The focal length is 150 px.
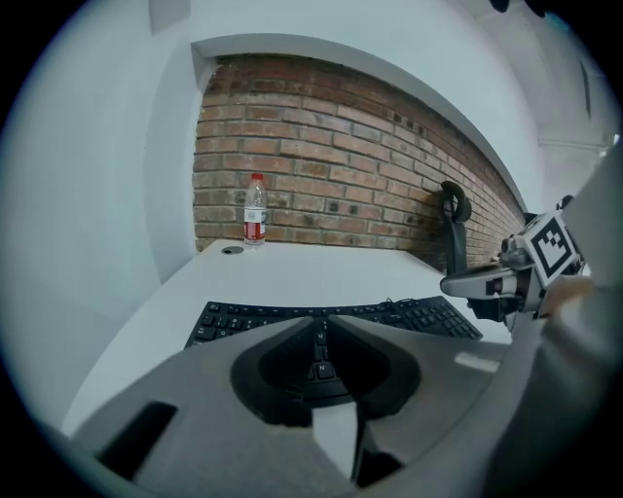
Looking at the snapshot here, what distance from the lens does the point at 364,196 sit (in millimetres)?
520

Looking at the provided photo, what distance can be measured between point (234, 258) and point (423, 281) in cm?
53.9

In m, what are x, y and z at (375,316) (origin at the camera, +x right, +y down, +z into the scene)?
(0.089, 0.104, 0.198)

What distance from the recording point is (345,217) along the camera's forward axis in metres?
0.533

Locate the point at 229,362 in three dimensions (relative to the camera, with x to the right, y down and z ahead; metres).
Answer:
(-0.038, 0.051, 0.050)

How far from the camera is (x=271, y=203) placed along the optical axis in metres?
0.471

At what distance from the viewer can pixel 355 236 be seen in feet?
1.863

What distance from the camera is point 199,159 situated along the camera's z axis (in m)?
0.373

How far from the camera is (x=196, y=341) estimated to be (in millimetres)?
121

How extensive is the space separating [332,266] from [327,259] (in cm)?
4.3

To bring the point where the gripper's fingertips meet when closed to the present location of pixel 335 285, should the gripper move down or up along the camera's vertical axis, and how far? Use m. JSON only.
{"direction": "down", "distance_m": 0.031}

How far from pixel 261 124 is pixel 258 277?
0.471 m

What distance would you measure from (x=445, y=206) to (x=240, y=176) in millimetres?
892

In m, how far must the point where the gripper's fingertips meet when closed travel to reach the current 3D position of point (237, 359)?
0.072

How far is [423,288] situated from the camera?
0.332m

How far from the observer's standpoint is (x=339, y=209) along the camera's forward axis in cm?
52.0

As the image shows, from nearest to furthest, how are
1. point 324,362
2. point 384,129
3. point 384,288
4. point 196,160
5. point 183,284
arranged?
point 324,362 → point 183,284 → point 384,288 → point 196,160 → point 384,129

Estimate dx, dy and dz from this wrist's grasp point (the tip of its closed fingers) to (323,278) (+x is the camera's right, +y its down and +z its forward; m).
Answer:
(0.012, 0.021, 0.227)

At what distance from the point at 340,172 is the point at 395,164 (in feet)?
0.796

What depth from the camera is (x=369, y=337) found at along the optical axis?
69 mm

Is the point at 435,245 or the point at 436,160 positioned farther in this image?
the point at 435,245

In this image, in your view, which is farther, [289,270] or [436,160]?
[436,160]

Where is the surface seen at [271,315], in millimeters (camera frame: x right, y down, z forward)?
(-58, 91, 180)

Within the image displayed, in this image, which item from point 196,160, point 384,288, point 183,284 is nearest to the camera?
point 183,284

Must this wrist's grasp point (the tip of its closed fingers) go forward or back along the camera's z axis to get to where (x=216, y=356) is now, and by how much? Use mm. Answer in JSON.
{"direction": "back", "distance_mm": 58}

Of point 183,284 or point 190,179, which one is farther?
point 190,179

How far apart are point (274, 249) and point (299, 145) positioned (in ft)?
1.153
